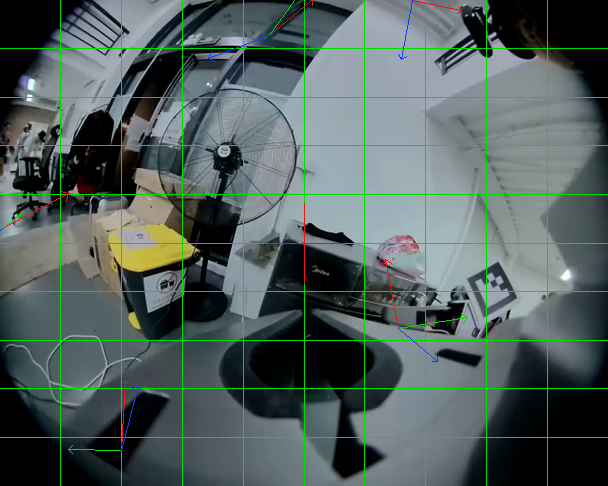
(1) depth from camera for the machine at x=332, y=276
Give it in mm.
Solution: 351 millimeters
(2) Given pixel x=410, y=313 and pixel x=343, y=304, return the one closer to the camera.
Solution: pixel x=410, y=313
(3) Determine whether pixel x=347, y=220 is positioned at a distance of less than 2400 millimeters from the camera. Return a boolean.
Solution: true
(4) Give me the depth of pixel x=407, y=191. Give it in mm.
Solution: 1073 millimeters
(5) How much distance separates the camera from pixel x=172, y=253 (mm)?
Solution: 523 millimeters
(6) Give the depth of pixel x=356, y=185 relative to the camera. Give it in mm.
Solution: 1028 millimeters
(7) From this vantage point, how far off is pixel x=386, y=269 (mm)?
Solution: 379 millimeters
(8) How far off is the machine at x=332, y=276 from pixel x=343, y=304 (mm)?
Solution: 95 millimeters
